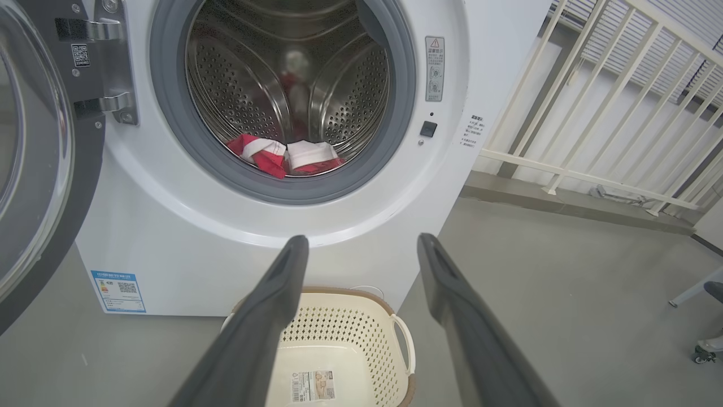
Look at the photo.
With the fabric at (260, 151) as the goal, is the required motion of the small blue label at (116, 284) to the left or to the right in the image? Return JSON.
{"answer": "right"}
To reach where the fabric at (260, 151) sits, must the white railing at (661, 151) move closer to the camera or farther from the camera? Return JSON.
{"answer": "closer"}
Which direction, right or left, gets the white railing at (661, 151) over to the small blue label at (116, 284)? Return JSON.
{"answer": "left"}
